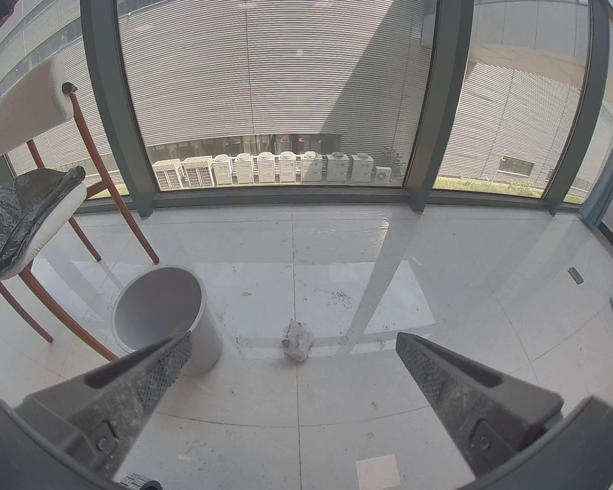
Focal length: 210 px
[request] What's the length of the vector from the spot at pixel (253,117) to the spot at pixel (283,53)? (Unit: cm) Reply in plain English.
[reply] 30.3 cm or so.
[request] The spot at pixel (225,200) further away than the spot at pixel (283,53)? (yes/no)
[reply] yes
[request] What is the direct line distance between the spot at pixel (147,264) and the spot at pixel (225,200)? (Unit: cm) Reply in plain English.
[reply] My estimate is 48.4 cm.
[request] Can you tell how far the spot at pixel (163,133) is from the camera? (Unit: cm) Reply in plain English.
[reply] Around 83.3 cm.
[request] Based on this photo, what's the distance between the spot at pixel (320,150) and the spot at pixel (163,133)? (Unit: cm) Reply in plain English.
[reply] 77.3 cm or so.
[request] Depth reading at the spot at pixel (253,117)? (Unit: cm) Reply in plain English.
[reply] Roughly 84.0 cm from the viewpoint.
